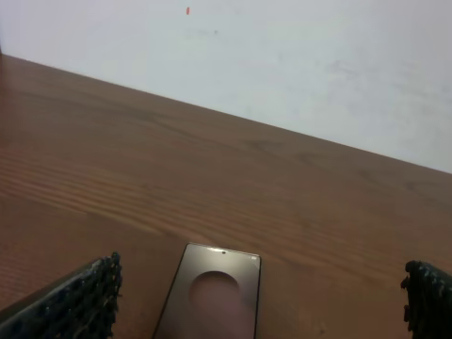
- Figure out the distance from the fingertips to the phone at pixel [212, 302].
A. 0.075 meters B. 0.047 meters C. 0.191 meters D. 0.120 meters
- C
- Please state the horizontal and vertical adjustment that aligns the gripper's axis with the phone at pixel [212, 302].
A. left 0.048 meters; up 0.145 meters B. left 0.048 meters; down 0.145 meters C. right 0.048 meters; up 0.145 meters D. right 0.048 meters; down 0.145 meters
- B
